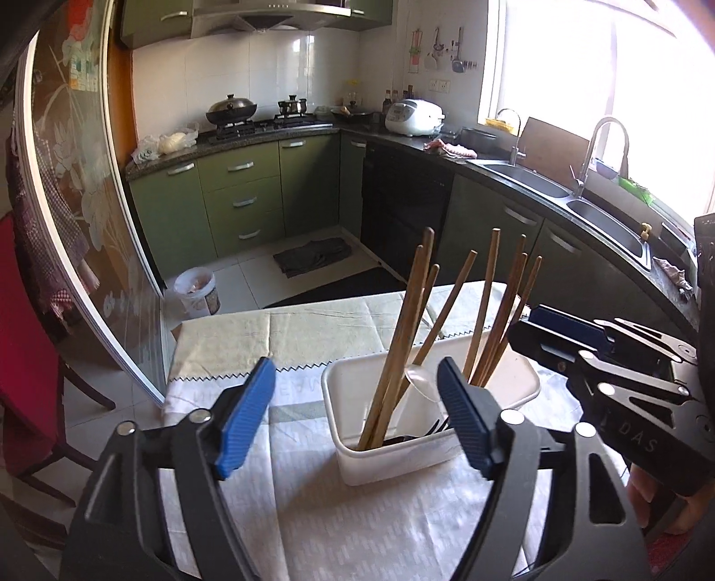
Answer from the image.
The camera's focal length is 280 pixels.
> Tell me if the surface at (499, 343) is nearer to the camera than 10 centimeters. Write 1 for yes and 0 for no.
0
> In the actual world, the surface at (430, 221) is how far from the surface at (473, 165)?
about 33 centimeters
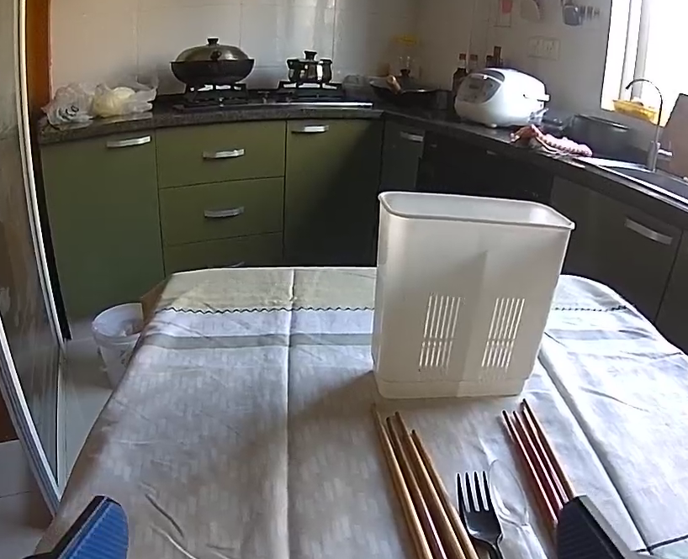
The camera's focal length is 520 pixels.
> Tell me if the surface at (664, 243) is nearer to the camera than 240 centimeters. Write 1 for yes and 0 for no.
1
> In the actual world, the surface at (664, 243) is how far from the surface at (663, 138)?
about 65 centimeters
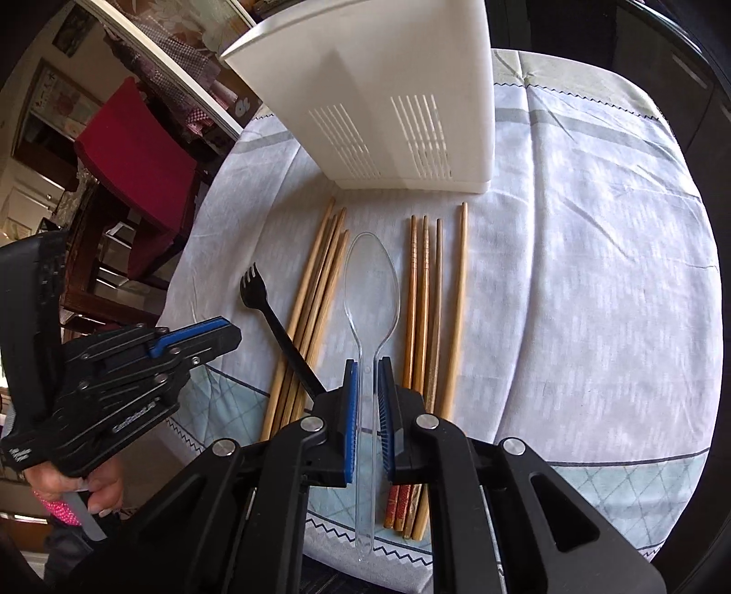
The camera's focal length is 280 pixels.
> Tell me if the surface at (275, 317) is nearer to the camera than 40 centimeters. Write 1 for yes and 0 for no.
1
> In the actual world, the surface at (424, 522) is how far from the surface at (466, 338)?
about 13 centimeters
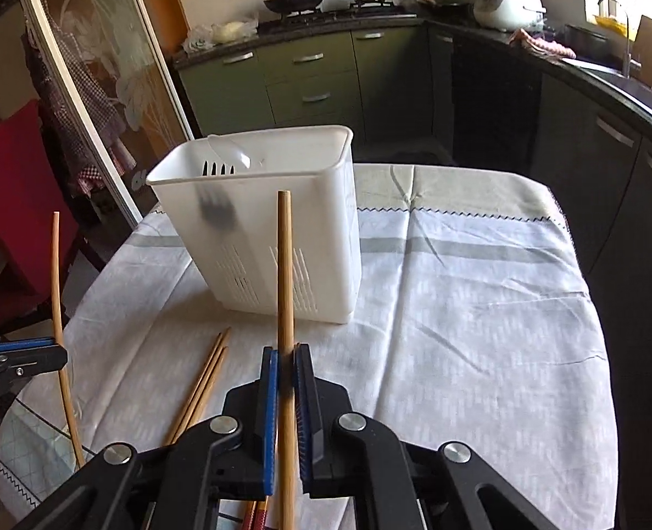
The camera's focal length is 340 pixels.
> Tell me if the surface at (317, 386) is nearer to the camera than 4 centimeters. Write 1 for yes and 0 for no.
0
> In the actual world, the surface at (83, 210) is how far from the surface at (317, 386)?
about 234 centimeters
